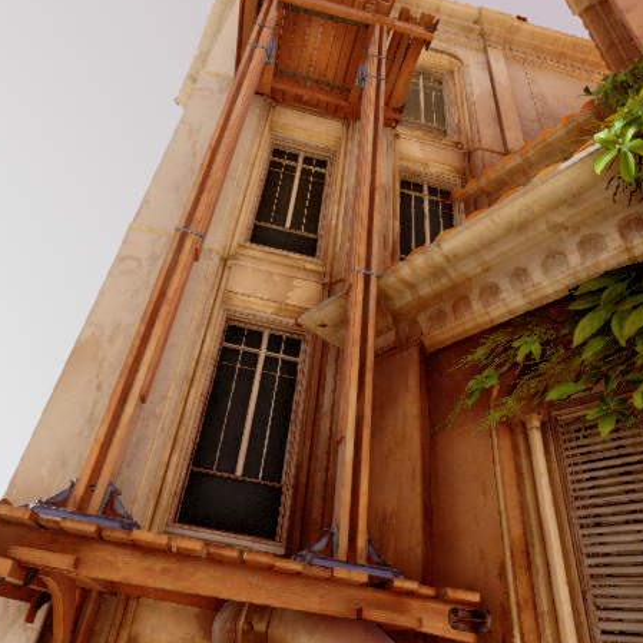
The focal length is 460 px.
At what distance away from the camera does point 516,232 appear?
3.66m

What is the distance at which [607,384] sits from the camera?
2.97 metres

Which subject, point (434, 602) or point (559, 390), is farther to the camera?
point (559, 390)

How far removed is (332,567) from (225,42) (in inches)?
361

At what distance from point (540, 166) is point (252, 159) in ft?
14.3

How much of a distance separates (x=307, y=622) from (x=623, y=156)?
129 inches

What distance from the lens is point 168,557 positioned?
2343 millimetres

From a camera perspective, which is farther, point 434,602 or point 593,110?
point 593,110

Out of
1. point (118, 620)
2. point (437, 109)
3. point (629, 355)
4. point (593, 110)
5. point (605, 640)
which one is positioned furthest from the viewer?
point (437, 109)

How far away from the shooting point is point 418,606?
2529 millimetres

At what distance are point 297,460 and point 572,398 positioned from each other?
2603 millimetres

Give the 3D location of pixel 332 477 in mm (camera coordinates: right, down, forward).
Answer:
(101, 1559, 4432)

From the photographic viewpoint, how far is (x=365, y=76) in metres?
6.23

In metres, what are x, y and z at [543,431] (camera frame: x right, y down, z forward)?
(1.56, 0.80, 3.34)

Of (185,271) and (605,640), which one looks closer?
(605,640)

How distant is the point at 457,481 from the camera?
3314mm

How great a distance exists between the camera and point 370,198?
194 inches

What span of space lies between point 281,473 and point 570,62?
11.8 metres

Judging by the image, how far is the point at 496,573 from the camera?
279 cm

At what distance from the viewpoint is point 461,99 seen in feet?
33.1

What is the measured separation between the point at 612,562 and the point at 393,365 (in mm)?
2042

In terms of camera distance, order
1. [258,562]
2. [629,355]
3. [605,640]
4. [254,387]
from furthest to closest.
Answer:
[254,387]
[629,355]
[605,640]
[258,562]

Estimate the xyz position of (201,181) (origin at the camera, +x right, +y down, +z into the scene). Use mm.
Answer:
(-1118, -1262, 4262)
